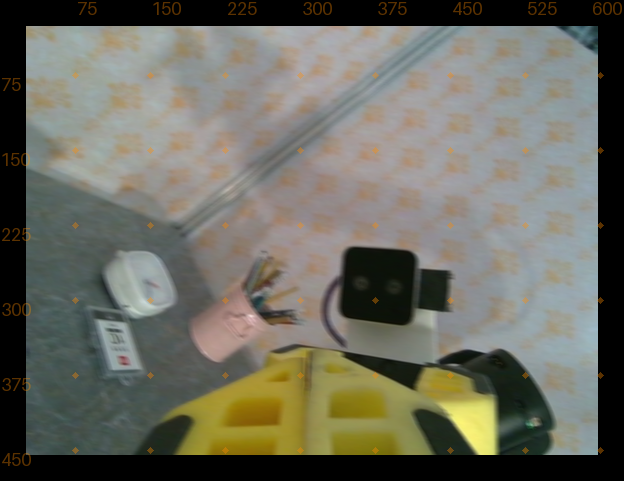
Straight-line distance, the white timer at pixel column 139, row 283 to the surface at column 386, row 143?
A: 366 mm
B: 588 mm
B
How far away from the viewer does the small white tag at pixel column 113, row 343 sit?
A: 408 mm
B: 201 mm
A
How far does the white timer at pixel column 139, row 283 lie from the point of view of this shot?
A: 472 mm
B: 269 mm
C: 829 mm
A
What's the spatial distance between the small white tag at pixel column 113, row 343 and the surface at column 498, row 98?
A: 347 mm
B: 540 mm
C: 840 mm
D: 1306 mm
C
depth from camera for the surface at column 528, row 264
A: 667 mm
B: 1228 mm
A
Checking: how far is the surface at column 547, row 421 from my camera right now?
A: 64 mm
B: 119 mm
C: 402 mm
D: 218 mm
D
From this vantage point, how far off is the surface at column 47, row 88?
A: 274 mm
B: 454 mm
B
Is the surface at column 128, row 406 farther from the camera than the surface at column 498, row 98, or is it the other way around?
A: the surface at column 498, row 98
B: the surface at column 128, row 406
A
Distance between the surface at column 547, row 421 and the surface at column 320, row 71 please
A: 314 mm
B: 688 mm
B
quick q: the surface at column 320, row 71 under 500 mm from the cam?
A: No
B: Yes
A
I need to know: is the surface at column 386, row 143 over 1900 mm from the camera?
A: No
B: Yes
A
